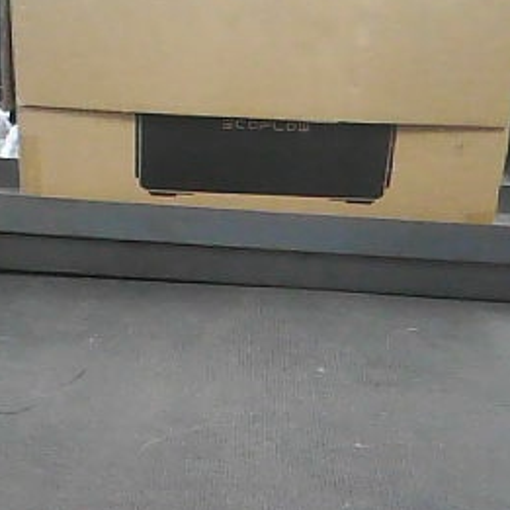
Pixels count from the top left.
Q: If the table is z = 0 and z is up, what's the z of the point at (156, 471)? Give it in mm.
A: 0 mm
